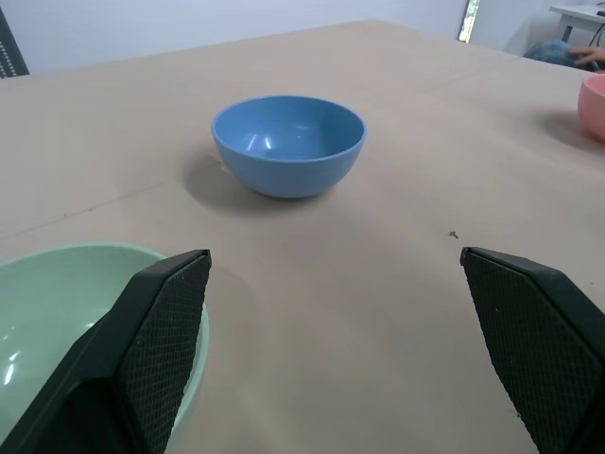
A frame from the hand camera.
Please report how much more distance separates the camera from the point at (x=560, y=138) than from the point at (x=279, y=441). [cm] 25.7 cm.
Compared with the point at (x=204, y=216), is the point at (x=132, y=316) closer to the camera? Yes.
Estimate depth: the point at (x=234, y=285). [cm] 24.2 cm.
